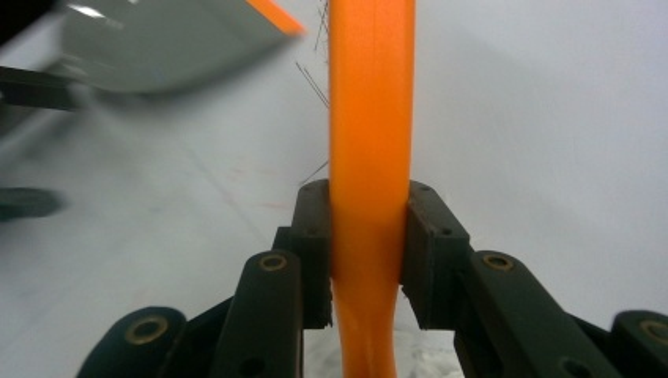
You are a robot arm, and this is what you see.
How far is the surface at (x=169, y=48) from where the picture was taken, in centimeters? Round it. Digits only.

28

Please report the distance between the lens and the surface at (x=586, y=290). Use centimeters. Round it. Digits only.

17

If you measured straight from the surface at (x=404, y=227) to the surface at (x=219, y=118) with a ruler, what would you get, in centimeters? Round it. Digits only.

19

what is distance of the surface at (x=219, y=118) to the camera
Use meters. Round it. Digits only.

0.25

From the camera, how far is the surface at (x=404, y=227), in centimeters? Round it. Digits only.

9

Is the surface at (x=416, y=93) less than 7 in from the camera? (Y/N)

N.

